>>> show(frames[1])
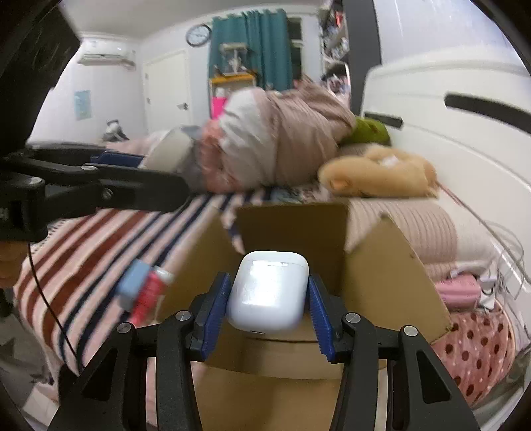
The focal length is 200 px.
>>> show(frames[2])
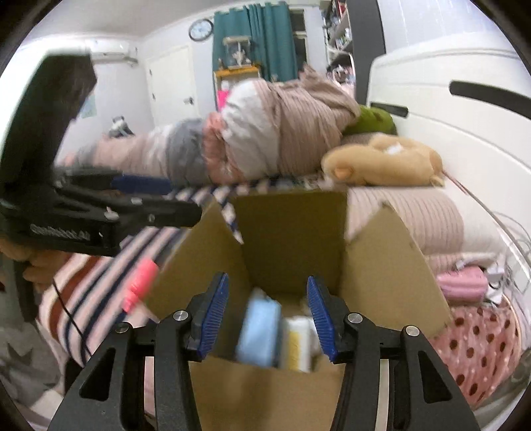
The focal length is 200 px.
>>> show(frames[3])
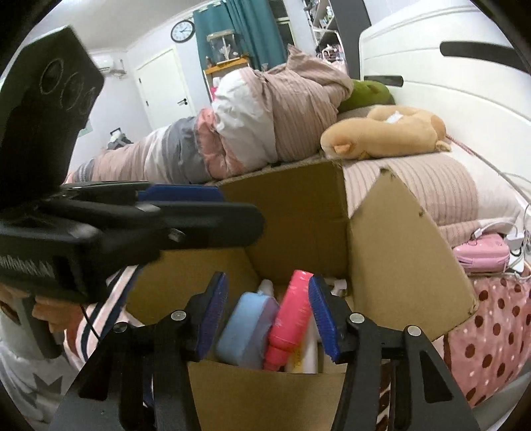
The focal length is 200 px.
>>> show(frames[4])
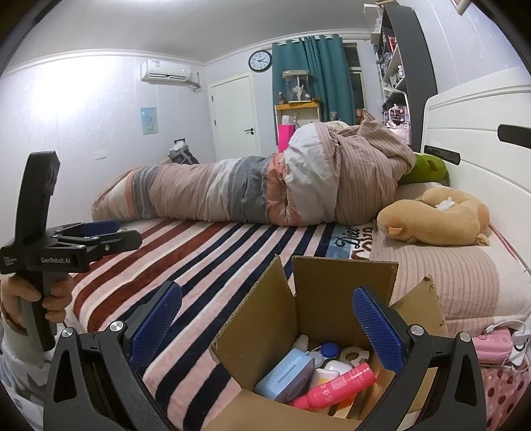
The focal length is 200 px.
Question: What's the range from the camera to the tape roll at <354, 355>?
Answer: 24.5 cm

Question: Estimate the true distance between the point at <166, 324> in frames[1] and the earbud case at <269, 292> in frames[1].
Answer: 5.5 cm

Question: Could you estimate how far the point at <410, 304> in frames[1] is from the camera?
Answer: 12.0 cm

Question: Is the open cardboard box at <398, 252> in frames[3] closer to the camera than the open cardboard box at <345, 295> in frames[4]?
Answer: Yes

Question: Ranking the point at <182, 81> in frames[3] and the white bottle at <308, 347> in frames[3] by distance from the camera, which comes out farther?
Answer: The point at <182, 81> in frames[3]

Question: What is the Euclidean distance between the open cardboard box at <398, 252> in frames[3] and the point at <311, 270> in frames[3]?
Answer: 15.2 cm

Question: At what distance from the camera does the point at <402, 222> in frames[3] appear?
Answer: 12.3 cm

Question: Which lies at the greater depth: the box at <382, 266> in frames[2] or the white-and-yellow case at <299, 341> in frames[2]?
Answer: The white-and-yellow case

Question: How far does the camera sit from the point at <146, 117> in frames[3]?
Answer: 276.5 cm

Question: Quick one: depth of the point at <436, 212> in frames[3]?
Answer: 21.8 cm

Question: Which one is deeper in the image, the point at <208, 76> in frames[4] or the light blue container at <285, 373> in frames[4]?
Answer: The point at <208, 76> in frames[4]

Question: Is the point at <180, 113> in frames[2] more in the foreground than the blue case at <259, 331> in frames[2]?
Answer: No

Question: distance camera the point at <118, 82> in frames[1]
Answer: 188.9 cm

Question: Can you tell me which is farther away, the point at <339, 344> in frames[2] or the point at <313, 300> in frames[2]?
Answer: The point at <313, 300> in frames[2]

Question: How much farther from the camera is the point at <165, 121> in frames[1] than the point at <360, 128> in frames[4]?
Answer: 219.9 cm

